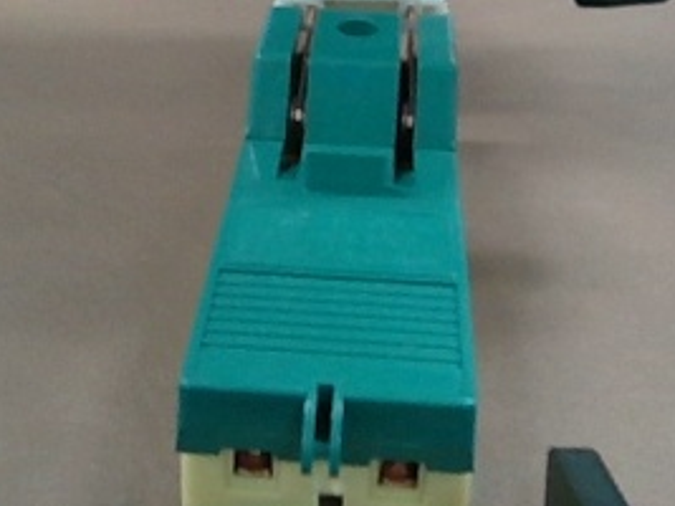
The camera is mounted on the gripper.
| the spot at pixel [506, 350] depth estimate | 19.8 cm |
| measured distance the spot at pixel [109, 355] to the spot at pixel [69, 388] | 1.1 cm |
| the load switch seen at [334, 274] z-depth | 16.6 cm |
